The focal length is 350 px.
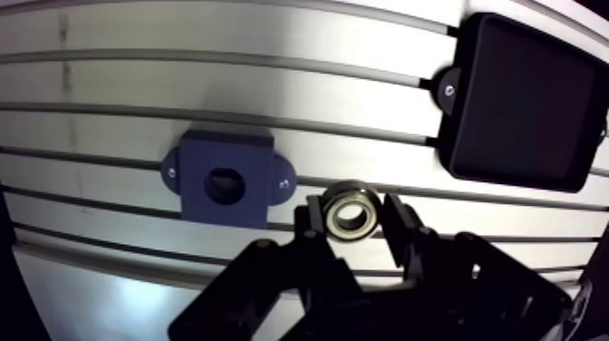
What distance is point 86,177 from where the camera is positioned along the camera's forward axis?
0.301m

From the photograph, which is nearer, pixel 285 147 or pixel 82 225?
pixel 285 147

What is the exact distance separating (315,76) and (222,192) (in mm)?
123

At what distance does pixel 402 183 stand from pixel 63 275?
392 mm

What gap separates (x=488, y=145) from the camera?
0.289m

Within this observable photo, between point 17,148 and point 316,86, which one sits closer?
point 316,86

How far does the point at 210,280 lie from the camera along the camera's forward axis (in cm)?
34.9

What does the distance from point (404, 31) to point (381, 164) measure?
0.117 metres

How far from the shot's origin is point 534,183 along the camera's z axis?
0.977ft

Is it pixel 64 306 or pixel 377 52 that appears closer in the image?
pixel 377 52

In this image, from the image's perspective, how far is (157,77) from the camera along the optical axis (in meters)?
0.265

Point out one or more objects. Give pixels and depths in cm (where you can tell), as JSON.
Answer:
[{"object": "dark blue housing", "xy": [224, 175], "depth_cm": 29.0}, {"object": "silver ring bearing", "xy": [351, 210]}]

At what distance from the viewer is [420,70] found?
0.868 ft

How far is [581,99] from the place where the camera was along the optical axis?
267 mm

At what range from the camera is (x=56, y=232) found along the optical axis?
0.335m

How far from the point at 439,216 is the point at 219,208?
21.1 centimetres

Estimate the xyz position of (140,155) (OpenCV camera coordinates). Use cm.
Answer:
(-13.6, -1.7, 29.3)

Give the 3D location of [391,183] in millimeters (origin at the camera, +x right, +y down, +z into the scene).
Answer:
(91, 9, 308)
